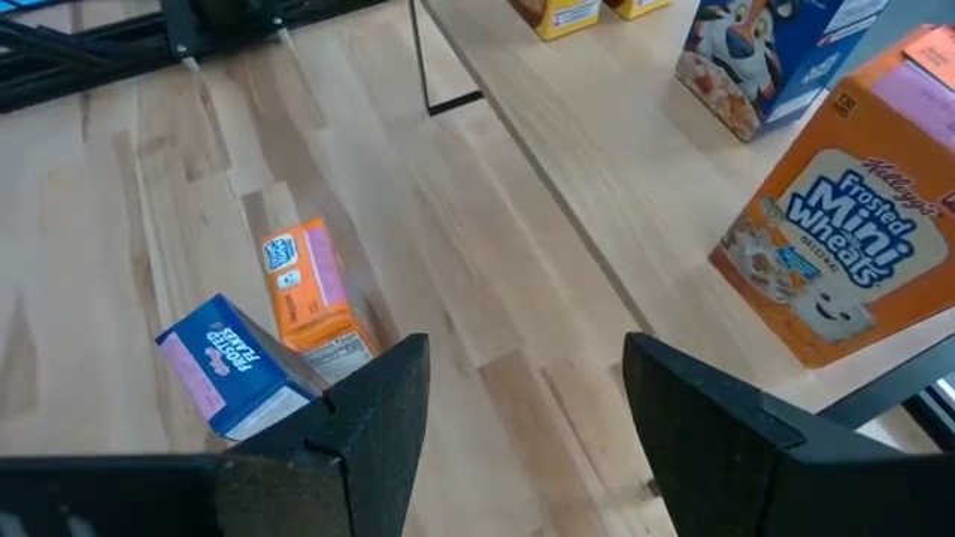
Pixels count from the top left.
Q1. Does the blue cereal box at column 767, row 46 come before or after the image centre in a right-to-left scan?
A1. Before

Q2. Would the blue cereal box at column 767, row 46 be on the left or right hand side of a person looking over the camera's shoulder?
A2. Right

